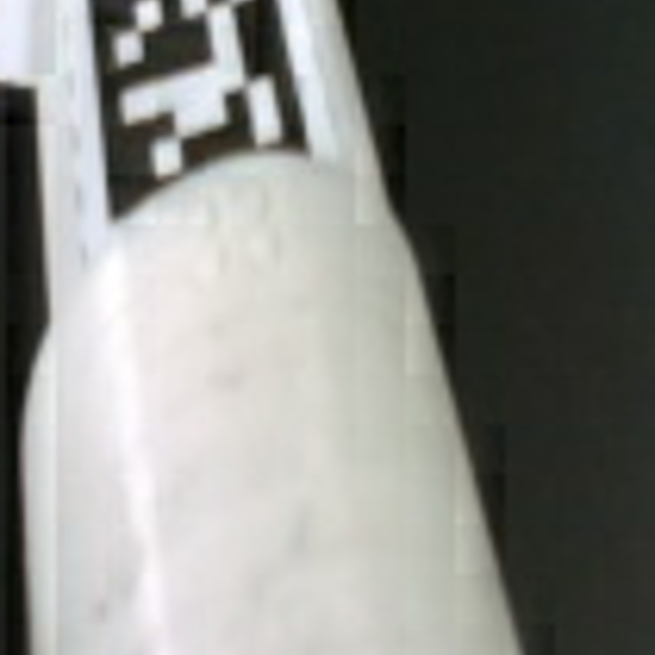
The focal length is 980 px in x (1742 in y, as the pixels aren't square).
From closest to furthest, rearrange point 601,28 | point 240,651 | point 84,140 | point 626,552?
point 240,651
point 84,140
point 626,552
point 601,28

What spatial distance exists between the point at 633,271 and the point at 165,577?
83 mm

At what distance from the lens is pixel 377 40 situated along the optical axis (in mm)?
143

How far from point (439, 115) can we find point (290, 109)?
0.166ft

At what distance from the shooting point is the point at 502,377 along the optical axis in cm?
12.9

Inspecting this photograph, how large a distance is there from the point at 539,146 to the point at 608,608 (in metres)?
0.04

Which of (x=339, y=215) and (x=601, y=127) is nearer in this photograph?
(x=339, y=215)

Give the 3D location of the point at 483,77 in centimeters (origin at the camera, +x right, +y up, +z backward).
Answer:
(2.2, 2.0, -14.3)

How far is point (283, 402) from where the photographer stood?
0.08 m

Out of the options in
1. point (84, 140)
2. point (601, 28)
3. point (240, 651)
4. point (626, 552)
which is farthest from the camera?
point (601, 28)

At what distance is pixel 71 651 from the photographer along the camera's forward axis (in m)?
0.08

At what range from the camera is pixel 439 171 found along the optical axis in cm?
13.8

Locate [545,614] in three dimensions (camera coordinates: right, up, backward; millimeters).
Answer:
(25, -19, -121)

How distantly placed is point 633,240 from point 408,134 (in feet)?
0.10

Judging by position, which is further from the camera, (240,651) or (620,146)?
(620,146)

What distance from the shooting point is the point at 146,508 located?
75mm

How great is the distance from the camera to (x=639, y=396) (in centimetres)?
13.0

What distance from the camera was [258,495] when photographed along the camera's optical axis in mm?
74

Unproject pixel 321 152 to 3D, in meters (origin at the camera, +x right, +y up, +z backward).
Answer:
(-0.001, 0.009, -0.092)

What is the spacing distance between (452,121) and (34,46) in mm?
60

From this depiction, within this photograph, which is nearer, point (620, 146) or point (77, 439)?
point (77, 439)

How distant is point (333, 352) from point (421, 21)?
2.79 inches

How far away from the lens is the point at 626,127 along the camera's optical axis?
0.468 ft
